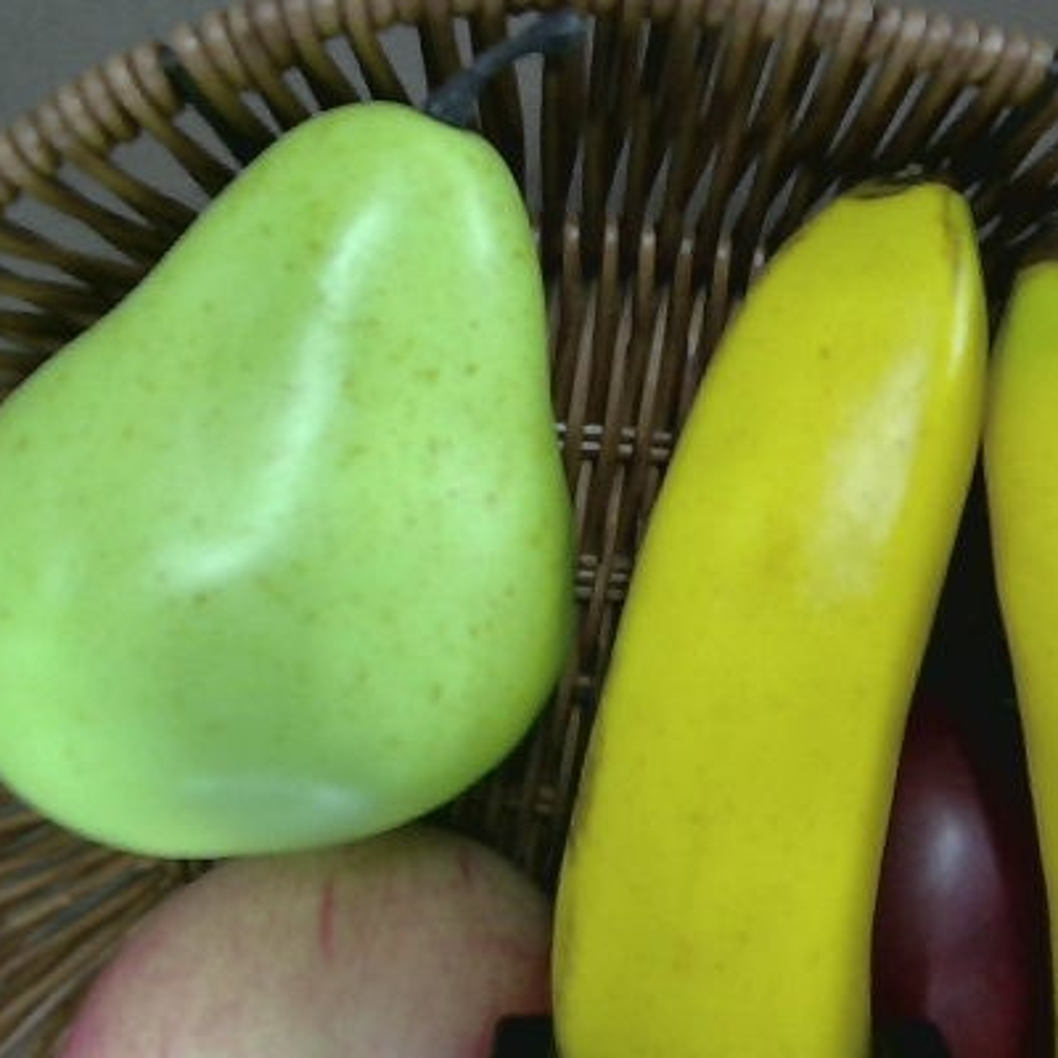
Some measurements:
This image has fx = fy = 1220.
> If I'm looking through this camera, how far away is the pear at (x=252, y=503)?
It's 126 mm away.
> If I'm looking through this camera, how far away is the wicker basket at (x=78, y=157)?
It's 142 mm away.
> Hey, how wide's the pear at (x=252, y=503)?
It's about 79 mm across.
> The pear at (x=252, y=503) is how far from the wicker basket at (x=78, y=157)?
Somewhere around 49 mm.
